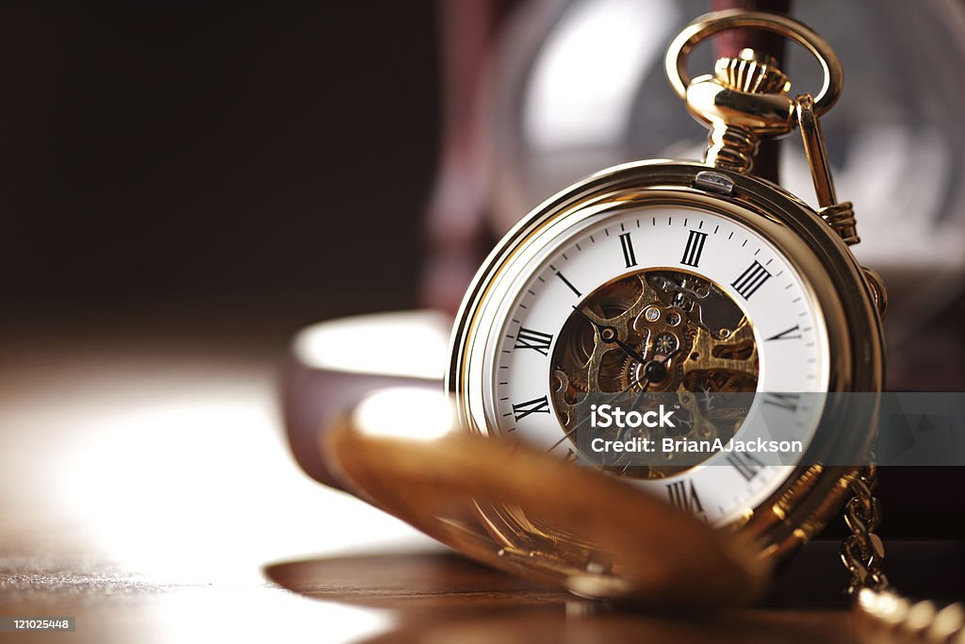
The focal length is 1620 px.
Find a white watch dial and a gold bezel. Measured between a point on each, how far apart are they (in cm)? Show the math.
White watch dial: pixel (668, 324), depth ≈ 17.6 cm
Gold bezel: pixel (774, 226), depth ≈ 17.3 cm
Gap across the image ≈ 1.5 cm
Depth gap = 17.6 - 17.3 = 0.3 cm
Straight-line distance = sqrt(gap across the image^2 + depth gap^2) = sqrt(1.5^2 + 0.3^2) = 1.5 cm
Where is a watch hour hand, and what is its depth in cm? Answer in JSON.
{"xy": [612, 337], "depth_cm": 17.7}
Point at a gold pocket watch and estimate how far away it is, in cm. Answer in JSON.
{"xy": [688, 315], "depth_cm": 17.6}
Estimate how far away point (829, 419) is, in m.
0.17
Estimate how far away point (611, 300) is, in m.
0.18
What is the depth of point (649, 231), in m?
0.18
